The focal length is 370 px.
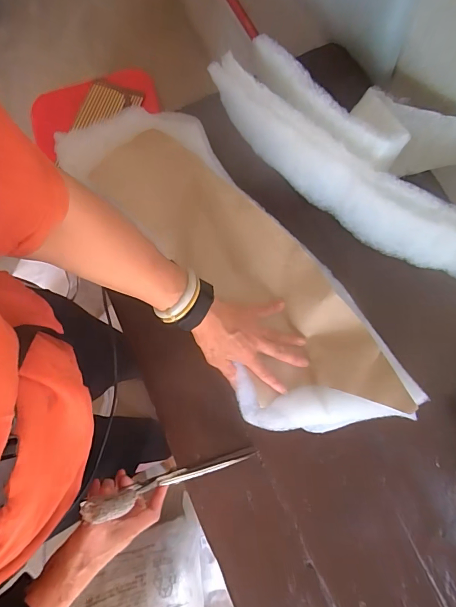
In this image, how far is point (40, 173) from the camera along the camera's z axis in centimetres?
26.3

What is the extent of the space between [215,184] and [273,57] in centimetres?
20.7

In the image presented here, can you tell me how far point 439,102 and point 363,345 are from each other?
41.0cm

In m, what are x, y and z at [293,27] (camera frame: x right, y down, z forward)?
(0.219, -0.933, 1.245)

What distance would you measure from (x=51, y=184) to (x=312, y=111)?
0.399 metres

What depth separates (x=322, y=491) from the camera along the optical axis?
1.623 ft

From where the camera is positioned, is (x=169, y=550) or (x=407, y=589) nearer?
(x=407, y=589)

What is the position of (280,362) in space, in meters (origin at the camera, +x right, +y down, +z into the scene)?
(0.075, 0.085, 0.532)

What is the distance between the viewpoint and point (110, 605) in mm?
828

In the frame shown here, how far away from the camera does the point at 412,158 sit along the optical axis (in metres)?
0.576

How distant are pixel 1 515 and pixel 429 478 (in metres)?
0.493

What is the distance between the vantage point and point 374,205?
50.5cm

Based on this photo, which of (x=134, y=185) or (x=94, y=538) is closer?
(x=94, y=538)

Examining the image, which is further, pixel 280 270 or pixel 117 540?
pixel 280 270

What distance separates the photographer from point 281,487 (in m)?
0.505

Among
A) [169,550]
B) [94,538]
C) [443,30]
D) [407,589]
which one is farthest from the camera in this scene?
[169,550]

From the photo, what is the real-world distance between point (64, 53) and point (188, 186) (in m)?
1.542

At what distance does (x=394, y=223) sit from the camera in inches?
19.95

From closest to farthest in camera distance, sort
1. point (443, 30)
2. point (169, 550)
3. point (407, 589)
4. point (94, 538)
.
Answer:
1. point (94, 538)
2. point (407, 589)
3. point (443, 30)
4. point (169, 550)

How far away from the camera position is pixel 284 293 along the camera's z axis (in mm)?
559

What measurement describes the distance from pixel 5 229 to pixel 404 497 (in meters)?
0.543

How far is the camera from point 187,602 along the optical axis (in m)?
0.851

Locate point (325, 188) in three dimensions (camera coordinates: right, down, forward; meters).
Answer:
(0.144, -0.170, 0.545)
